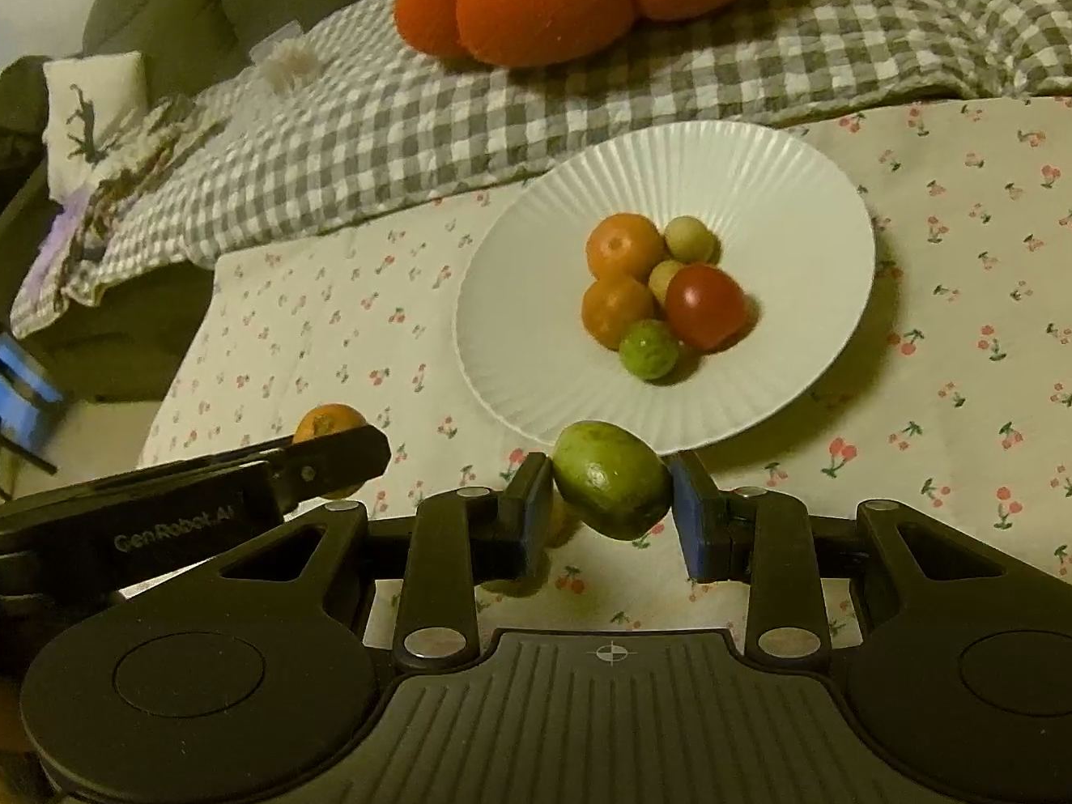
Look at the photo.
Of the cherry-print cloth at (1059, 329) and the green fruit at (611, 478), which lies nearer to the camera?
The green fruit.

